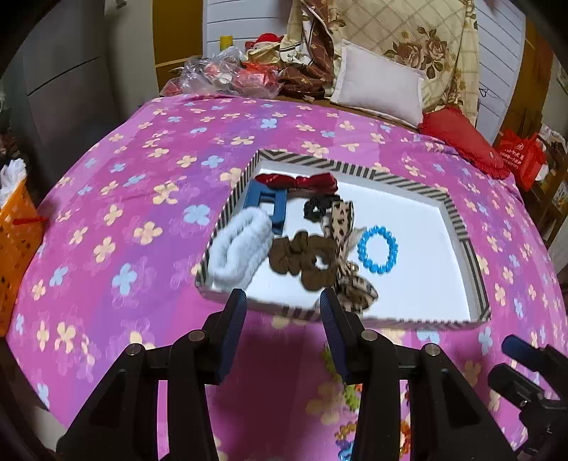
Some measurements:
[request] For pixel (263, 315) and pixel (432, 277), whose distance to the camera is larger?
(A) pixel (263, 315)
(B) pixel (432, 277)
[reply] B
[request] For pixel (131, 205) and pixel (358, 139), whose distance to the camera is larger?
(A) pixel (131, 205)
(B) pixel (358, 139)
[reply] B
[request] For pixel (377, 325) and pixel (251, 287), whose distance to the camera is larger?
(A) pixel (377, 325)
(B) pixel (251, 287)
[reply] B
